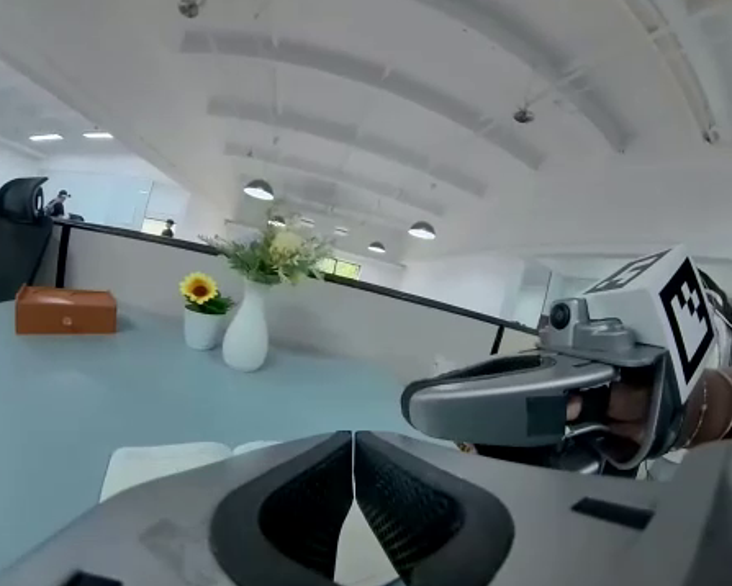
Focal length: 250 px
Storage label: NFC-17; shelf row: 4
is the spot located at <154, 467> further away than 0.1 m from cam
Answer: yes
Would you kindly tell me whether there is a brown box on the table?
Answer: Yes, there is a brown box on the table.
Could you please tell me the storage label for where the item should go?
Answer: The storage label is NFC-17.
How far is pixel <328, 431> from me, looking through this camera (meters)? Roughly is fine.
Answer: about 0.4 m
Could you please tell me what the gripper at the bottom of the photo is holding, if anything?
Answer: The gripper at the bottom of the photo doesn't appear to be holding anything.
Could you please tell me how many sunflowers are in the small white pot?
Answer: There is one sunflower in the small white pot.
